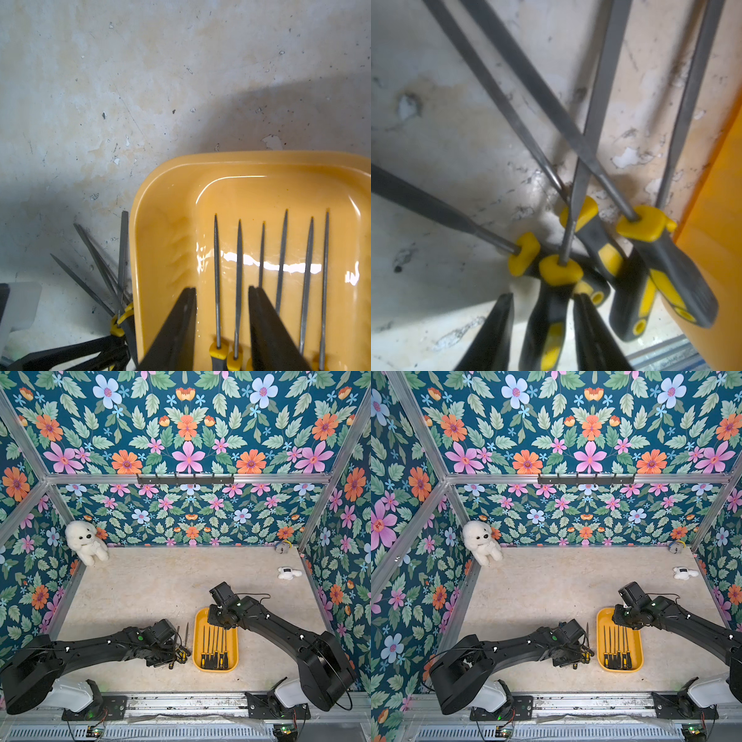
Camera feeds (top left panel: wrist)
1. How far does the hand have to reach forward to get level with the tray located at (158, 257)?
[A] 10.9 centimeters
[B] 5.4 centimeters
[B]
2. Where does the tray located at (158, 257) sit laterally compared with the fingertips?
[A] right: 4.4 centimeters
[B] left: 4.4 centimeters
[B]
